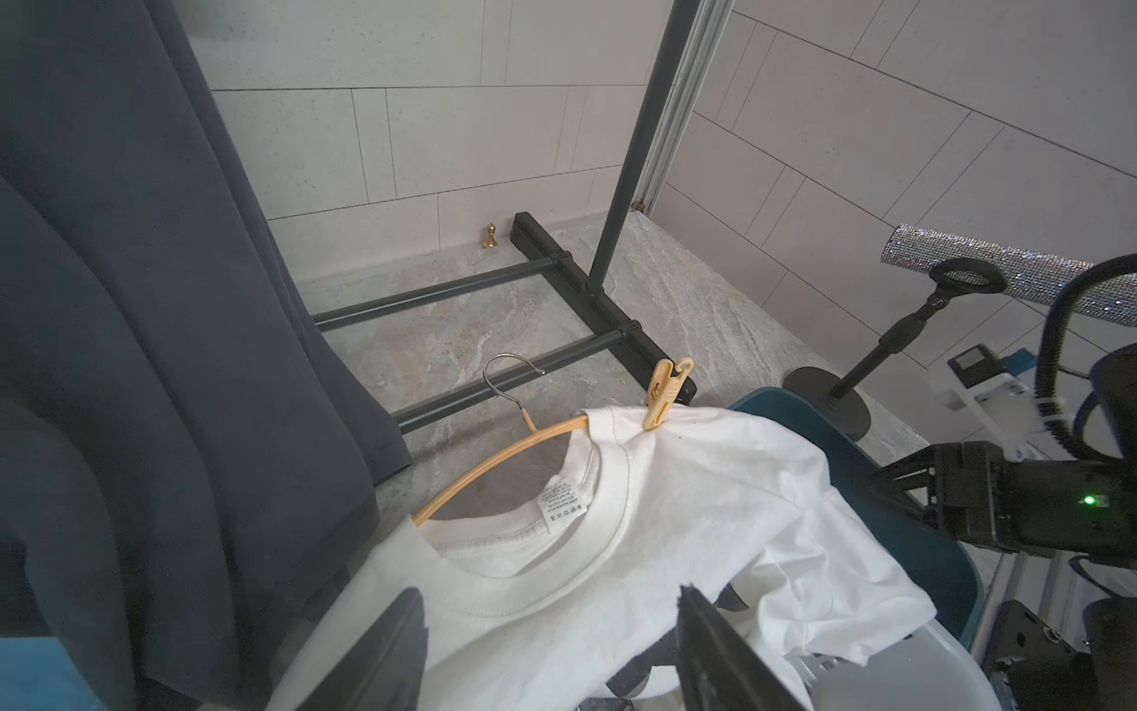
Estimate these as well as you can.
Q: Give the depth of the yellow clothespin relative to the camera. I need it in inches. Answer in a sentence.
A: The camera sees the yellow clothespin at a depth of 12.3 inches.
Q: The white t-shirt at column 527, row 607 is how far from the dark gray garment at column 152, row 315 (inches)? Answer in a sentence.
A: The vector from the dark gray garment at column 152, row 315 to the white t-shirt at column 527, row 607 has a length of 9.6 inches.
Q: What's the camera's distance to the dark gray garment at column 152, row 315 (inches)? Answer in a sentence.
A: Measured from the camera, the dark gray garment at column 152, row 315 is 8.0 inches away.
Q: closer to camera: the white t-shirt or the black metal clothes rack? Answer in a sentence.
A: In the depth comparison of the white t-shirt and the black metal clothes rack, the closer one is the white t-shirt.
